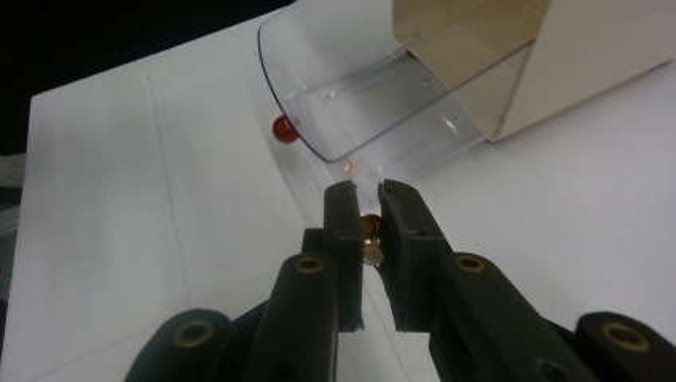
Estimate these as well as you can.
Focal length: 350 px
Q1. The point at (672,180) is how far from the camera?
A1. 7 inches

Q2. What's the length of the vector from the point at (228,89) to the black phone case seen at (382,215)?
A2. I don't see the black phone case anywhere in the frame.

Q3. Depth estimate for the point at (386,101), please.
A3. 10 inches

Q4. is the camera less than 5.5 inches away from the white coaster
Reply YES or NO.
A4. I can't find the white coaster in this picture.

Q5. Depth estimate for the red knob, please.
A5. 8 inches

